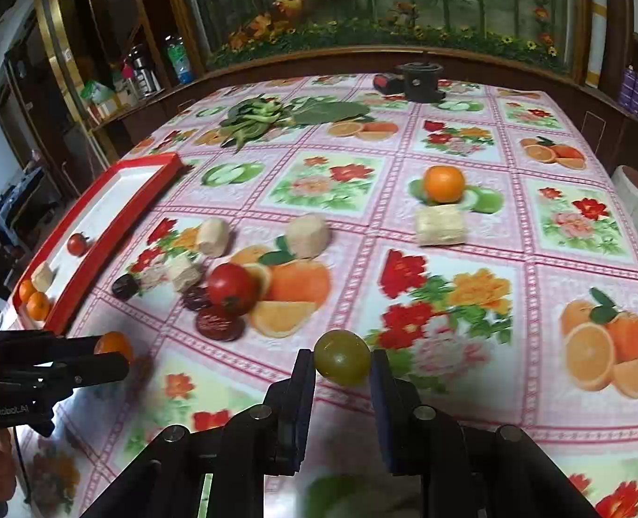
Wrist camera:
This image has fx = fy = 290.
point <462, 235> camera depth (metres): 0.180
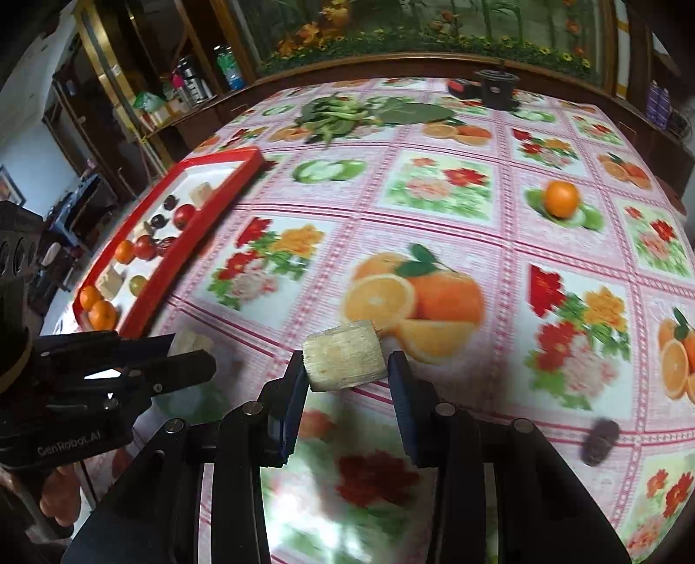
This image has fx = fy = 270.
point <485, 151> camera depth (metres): 0.233
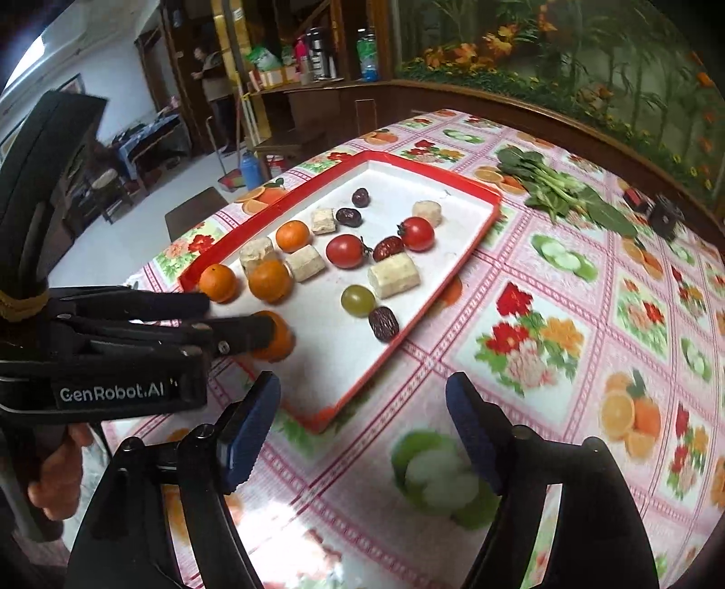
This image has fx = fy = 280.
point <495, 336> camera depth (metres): 0.195
